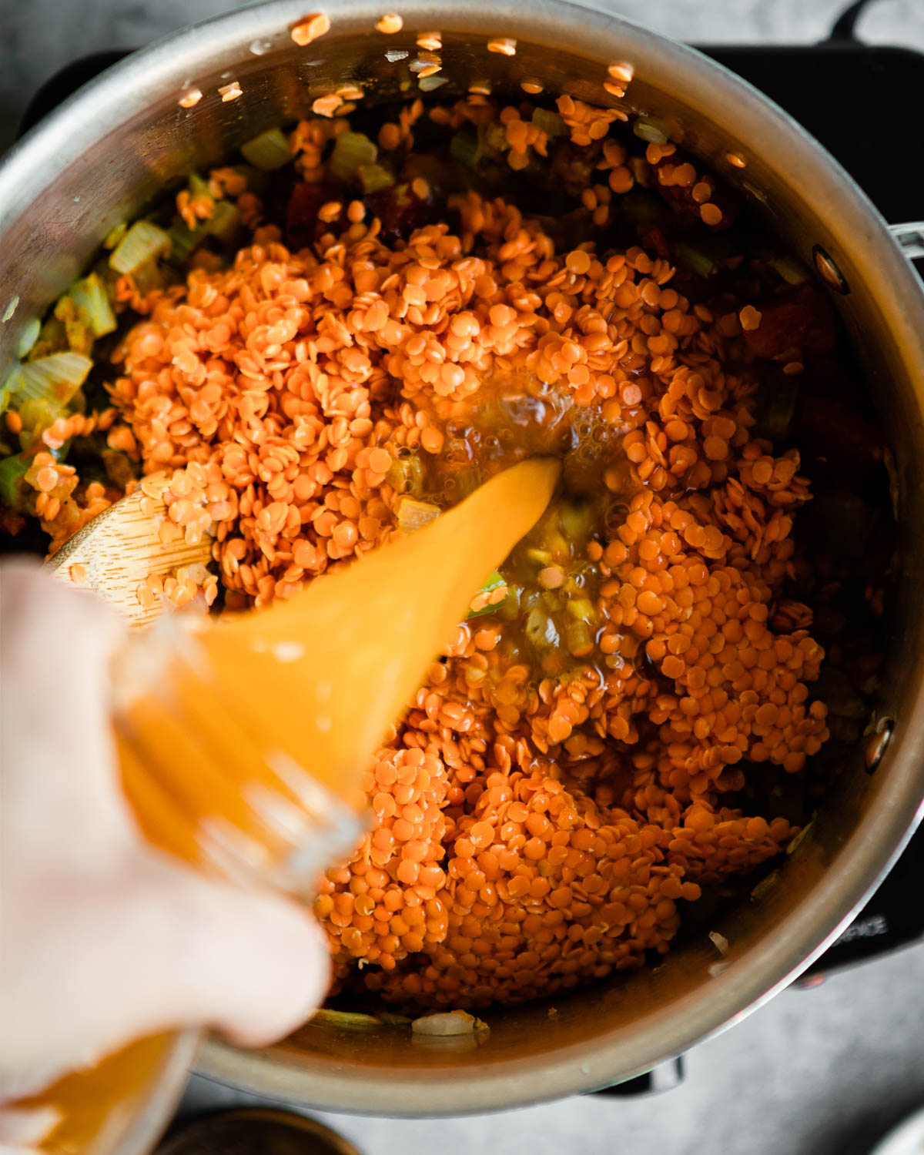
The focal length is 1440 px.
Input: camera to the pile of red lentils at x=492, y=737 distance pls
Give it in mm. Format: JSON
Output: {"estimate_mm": 274}
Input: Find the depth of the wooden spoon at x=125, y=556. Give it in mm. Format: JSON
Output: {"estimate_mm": 266}
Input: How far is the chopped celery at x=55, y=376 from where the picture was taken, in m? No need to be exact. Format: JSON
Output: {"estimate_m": 0.27}
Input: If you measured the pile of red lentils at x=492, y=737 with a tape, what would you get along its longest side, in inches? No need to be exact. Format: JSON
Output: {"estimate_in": 7}
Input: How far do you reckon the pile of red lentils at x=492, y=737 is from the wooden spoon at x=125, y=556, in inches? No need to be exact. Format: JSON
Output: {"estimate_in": 3}
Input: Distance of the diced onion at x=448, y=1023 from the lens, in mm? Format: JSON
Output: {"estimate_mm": 263}
